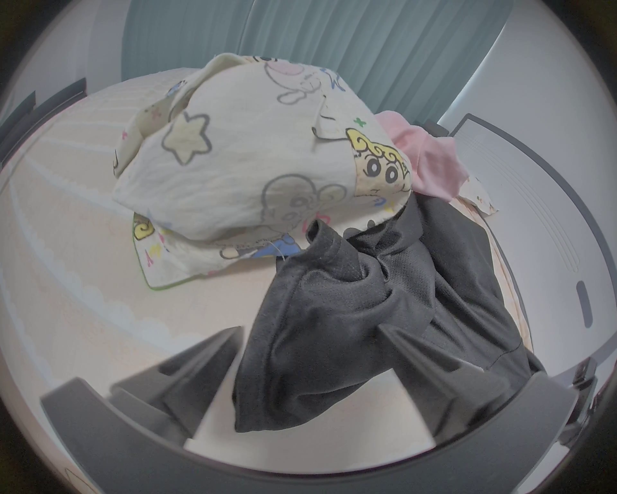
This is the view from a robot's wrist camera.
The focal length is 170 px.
In this photo, of the spot at (321, 342) and the spot at (428, 113), the more distant one is the spot at (428, 113).
The spot at (176, 293) lies at roughly 9cm from the camera.
From the lens, the spot at (392, 312) is about 9cm away.
